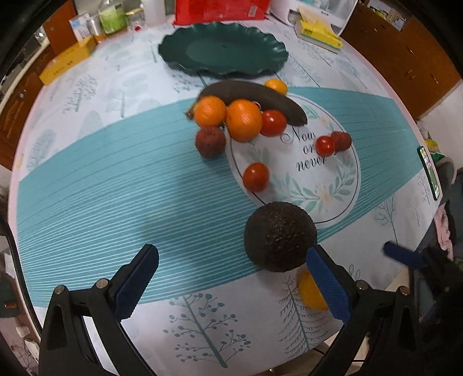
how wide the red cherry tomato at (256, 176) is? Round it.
3 cm
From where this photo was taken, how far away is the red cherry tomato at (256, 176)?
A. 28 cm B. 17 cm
B
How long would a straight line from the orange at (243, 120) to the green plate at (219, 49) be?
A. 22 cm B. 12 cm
A
